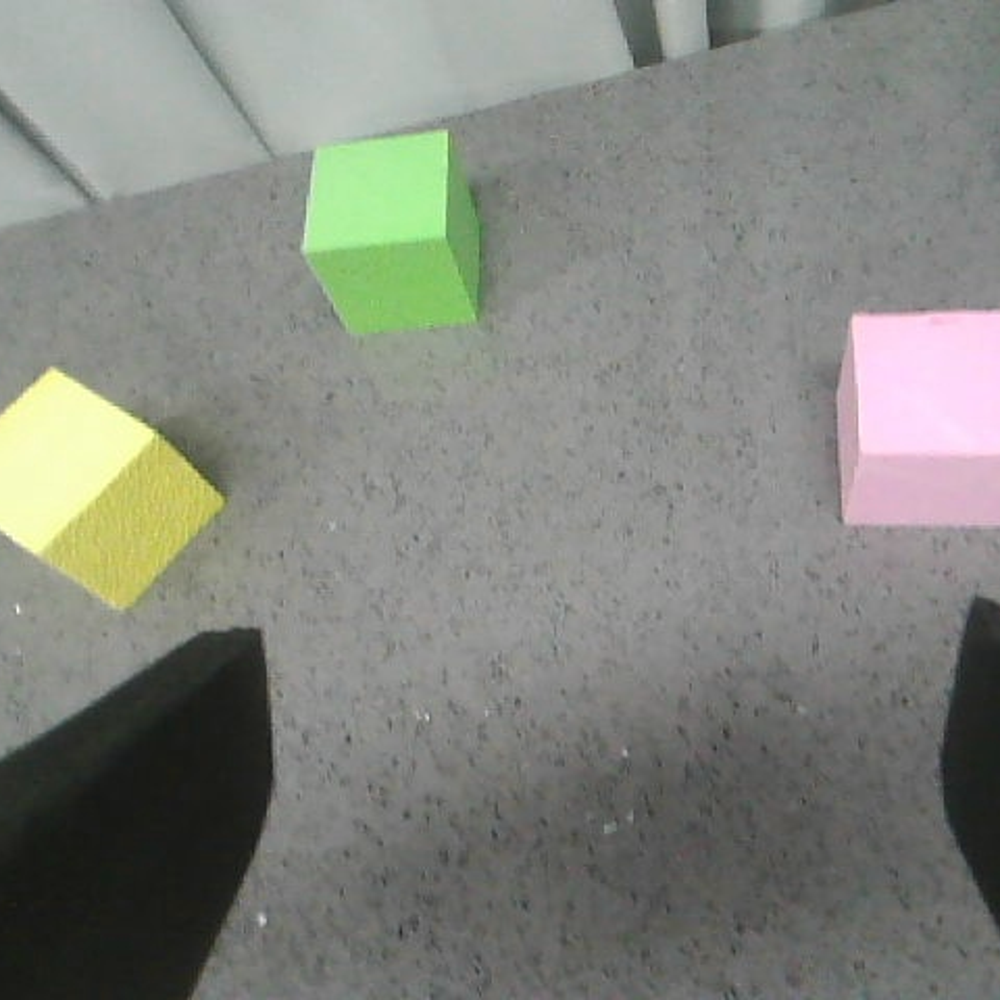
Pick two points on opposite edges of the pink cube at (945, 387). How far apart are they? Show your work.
Real size ≈ 7.8 cm
Endpoints: (945, 313), (945, 523)
Apparent size = 523 - 313 = 210 px
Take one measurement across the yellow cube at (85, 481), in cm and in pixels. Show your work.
Real size ≈ 5.8 cm
Endpoints: (33, 552), (133, 419)
Apparent size = √((133 - 33)² + (552 - 419)²) = 166 px
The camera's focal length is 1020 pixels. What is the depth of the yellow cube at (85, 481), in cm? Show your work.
Distance from the camera = focal length · real size / apparent size = 1020 · 5.8 / 166 = 35.6 cm
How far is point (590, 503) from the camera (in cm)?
41.3
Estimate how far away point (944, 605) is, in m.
0.38
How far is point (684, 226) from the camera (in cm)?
48.0
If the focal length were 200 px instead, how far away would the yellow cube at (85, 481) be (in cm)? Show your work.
Distance from the camera = focal length · real size / apparent size = 200 · 5.8 / 166 = 7.0 cm
